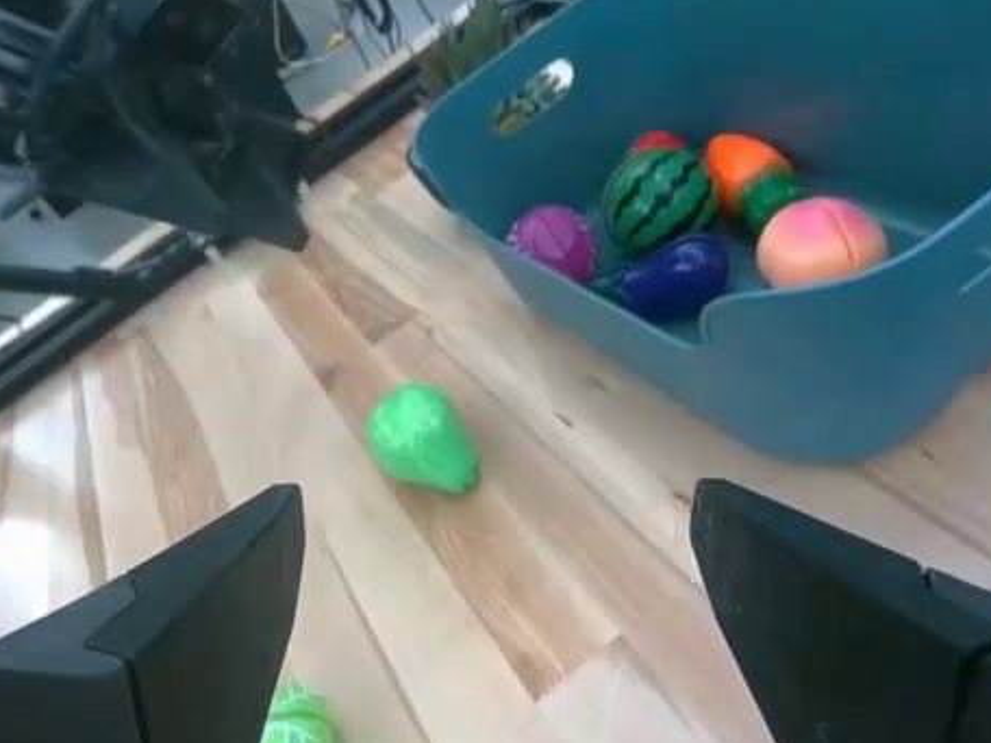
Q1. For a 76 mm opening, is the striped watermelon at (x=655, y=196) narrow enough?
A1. Yes.

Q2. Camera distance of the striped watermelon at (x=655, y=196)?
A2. Approximately 370 mm.

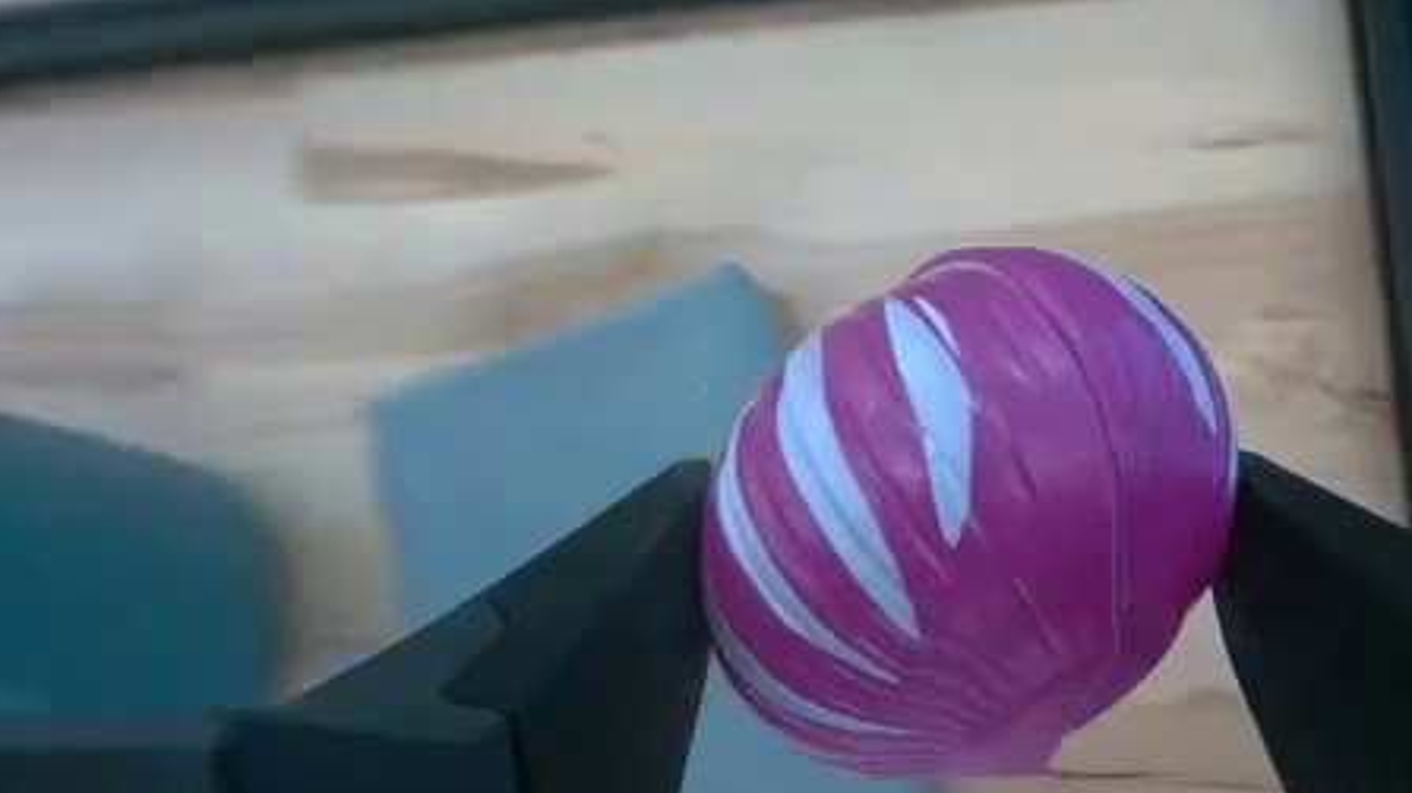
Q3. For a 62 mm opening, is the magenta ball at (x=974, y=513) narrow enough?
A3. Yes.

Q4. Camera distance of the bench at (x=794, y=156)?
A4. Approximately 273 mm.

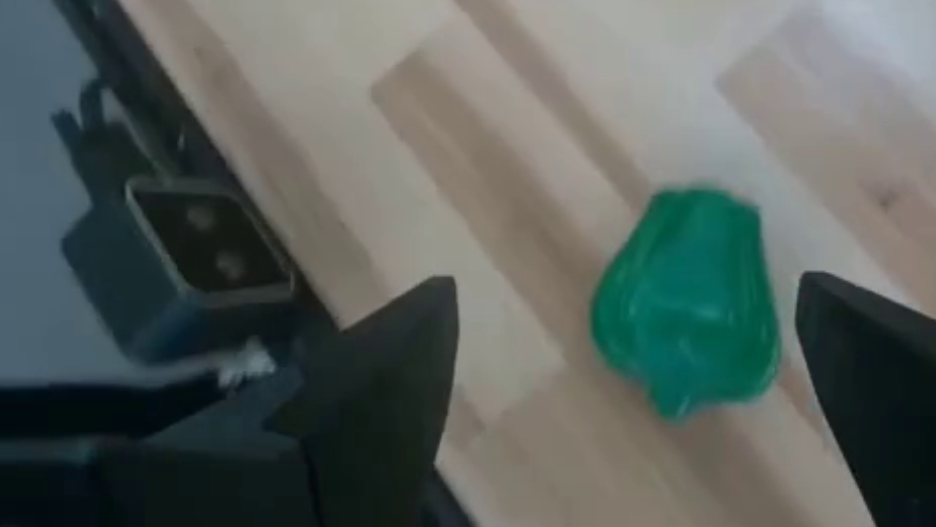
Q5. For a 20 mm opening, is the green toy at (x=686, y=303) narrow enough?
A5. No.

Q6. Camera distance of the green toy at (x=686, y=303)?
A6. Approximately 148 mm.

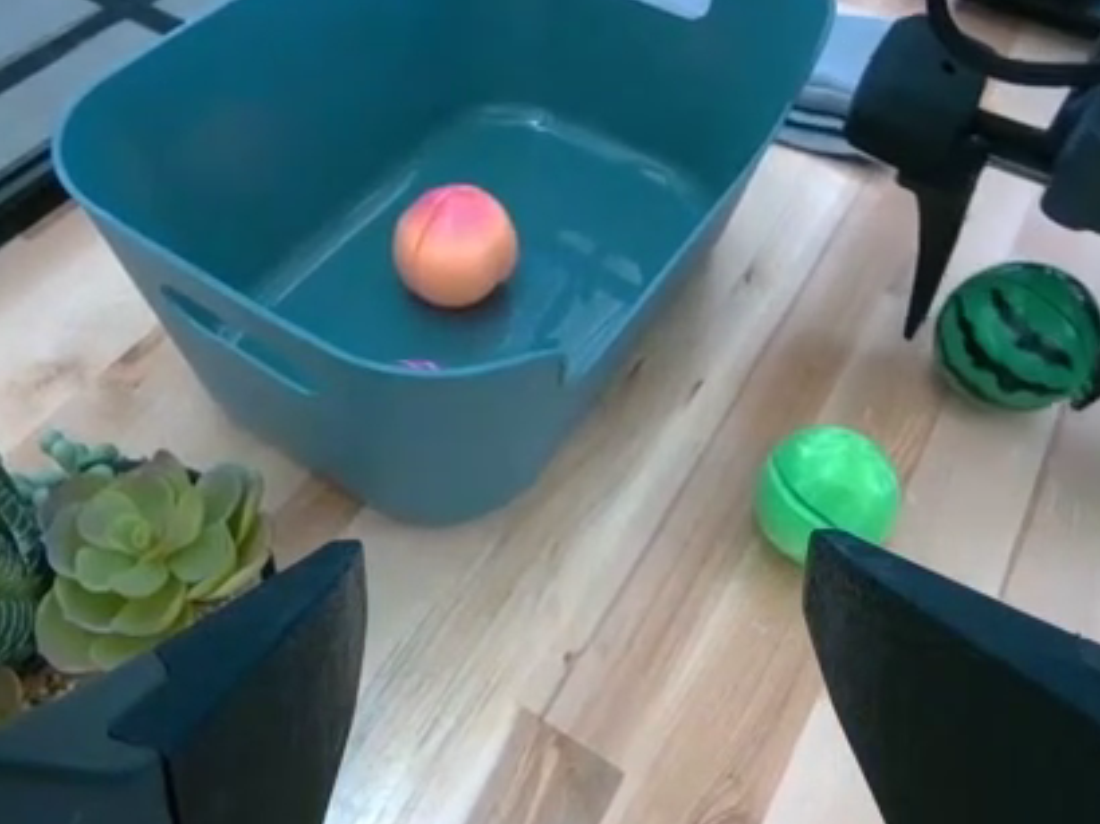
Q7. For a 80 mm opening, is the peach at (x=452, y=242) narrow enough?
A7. Yes.

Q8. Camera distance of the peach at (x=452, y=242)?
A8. Approximately 366 mm.

